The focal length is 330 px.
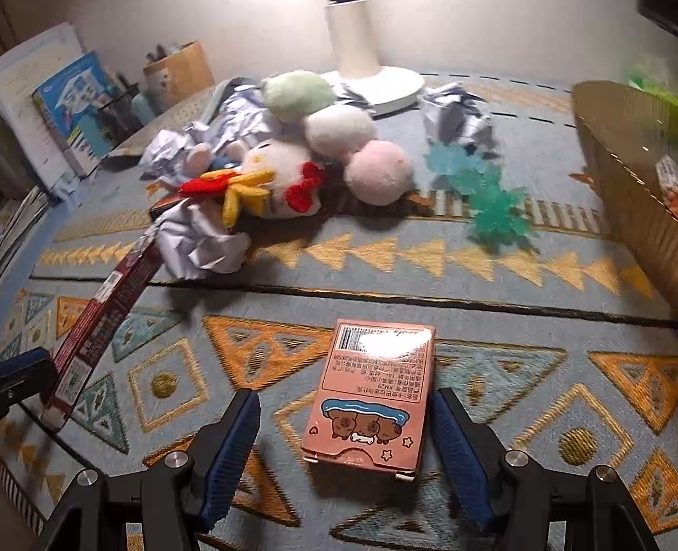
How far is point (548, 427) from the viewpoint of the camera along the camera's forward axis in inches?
3.89

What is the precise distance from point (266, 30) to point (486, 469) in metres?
0.48

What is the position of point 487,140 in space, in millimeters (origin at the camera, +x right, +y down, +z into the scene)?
(106, -100, 205)

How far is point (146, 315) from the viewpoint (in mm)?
170

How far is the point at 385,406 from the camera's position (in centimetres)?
9.9

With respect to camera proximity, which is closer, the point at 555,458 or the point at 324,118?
the point at 555,458

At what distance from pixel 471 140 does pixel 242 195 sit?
154 millimetres

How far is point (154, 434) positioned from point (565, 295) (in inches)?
8.33

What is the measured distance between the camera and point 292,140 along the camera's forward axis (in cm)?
18.4

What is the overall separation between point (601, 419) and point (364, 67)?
15.05 inches

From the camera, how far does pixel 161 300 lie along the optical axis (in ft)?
0.58

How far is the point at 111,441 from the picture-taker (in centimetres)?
12.3

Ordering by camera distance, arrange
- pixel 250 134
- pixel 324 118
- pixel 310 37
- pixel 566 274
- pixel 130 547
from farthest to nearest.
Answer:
pixel 310 37 > pixel 250 134 > pixel 324 118 > pixel 566 274 > pixel 130 547

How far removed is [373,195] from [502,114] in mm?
199

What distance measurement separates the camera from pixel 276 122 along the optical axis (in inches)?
7.86

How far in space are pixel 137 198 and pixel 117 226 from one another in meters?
0.04

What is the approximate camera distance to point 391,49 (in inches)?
14.20

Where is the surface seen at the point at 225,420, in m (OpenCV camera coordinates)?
(-0.035, 0.043, 0.088)

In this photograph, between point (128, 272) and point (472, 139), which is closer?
point (128, 272)

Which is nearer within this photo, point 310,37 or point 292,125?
point 292,125

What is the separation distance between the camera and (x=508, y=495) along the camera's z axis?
5.7 centimetres

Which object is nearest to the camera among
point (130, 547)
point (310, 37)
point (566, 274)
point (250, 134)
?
point (130, 547)

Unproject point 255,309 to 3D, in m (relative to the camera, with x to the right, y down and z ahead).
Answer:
(-0.042, 0.017, 0.159)
